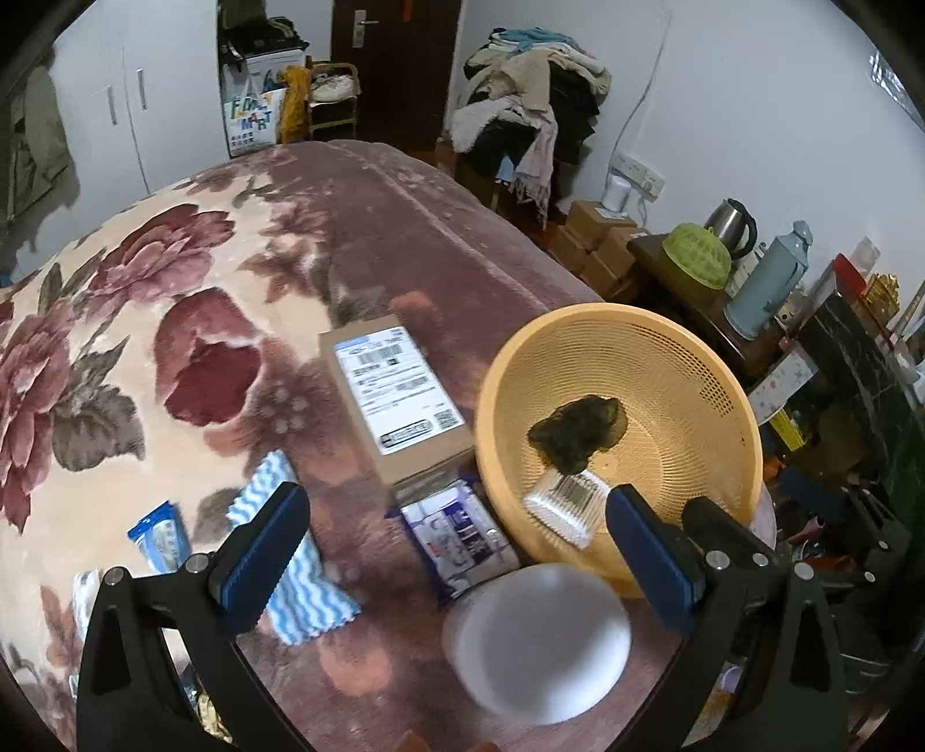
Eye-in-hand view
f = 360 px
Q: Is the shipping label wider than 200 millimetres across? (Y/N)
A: N
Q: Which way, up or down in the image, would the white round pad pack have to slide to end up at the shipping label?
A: up
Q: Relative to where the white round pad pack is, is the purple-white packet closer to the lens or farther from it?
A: farther
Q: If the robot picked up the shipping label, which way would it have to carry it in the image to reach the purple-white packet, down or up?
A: down
